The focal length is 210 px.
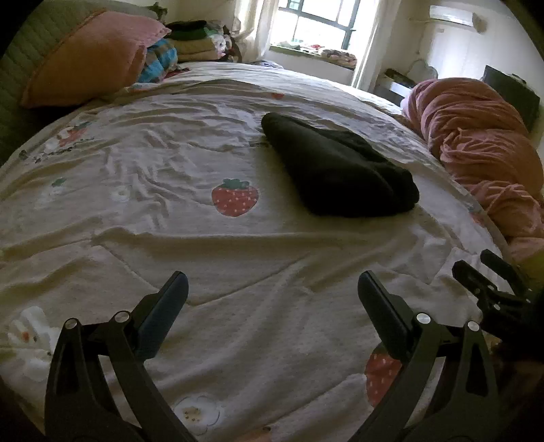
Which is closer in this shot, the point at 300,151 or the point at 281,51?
the point at 300,151

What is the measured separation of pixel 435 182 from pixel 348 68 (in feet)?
9.176

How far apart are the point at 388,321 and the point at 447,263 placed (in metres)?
0.247

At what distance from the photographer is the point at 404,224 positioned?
0.842ft

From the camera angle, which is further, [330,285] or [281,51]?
[281,51]

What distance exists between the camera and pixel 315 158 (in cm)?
24.1

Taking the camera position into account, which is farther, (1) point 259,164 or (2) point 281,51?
(2) point 281,51

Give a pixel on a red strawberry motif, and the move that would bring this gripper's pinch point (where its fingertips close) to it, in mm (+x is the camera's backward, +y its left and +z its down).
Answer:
(235,197), offset (-113, 43, -58)

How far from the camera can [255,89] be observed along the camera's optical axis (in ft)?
2.053

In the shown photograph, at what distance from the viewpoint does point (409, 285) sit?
18.0 cm

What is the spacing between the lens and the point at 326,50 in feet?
6.906

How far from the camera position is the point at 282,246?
194 millimetres

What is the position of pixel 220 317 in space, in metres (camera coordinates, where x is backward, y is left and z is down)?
(-0.136, 0.037, 0.072)

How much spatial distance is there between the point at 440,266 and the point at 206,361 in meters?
0.288

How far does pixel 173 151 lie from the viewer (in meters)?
0.297

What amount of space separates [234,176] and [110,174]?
18.7 centimetres

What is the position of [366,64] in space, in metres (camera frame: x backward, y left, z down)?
(-2.044, -1.261, -2.046)

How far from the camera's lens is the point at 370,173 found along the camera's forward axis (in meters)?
0.232
